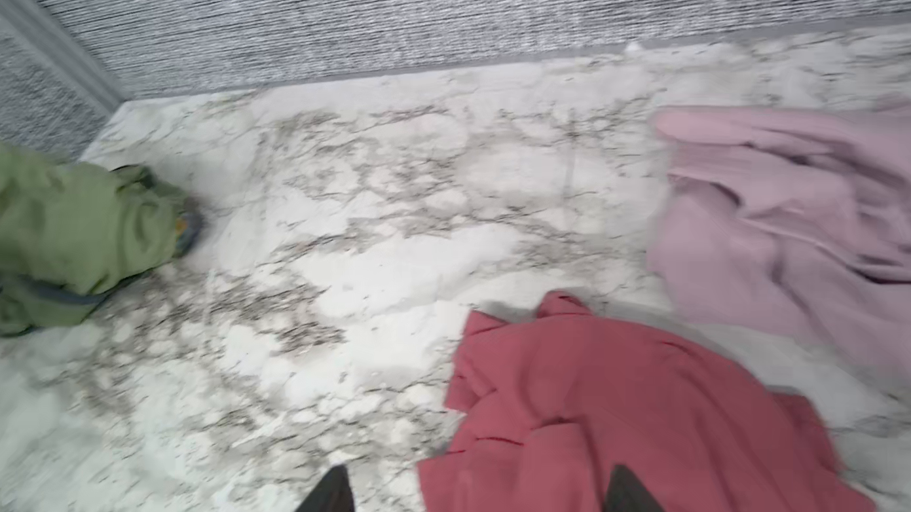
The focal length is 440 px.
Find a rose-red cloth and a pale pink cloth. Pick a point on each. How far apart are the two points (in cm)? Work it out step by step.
Rose-red cloth: pixel (619, 406), depth ≈ 24.6 cm
Pale pink cloth: pixel (857, 230), depth ≈ 24.0 cm
Difference across the image ≈ 15.8 cm
Depth difference = 24.6 − 24.0 = 0.6 cm
Distance = √(difference across the image² + depth difference²) = √(15.8² + 0.6²) = 15.8 cm
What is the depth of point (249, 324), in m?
0.40
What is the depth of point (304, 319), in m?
0.39
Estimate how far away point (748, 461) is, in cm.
21.5
